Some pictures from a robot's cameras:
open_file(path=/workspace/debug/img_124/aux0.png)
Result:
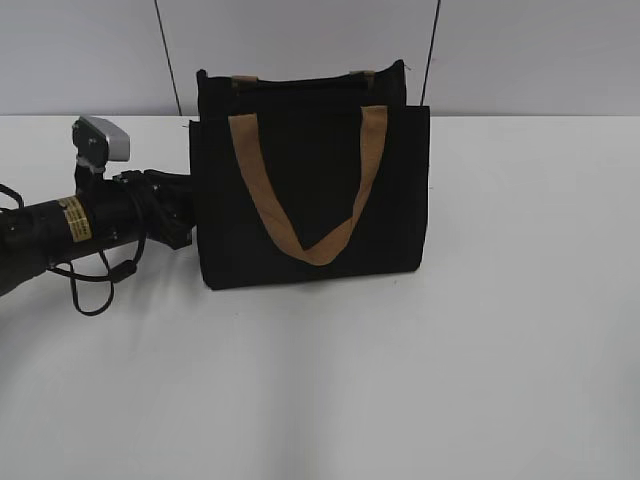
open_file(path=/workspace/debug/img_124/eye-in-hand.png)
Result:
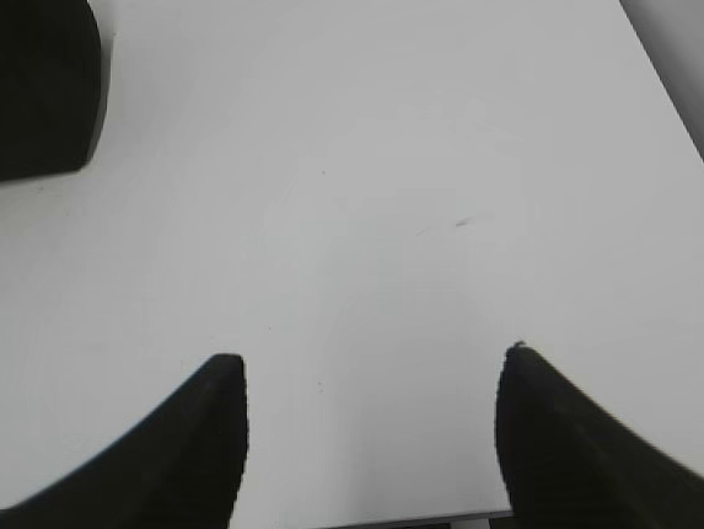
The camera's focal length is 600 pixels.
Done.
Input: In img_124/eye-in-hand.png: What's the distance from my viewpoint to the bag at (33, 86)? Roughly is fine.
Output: 32 centimetres from the camera.
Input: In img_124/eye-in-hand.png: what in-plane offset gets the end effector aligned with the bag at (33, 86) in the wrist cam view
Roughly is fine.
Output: Move the gripper 17 centimetres left and 3 centimetres up.
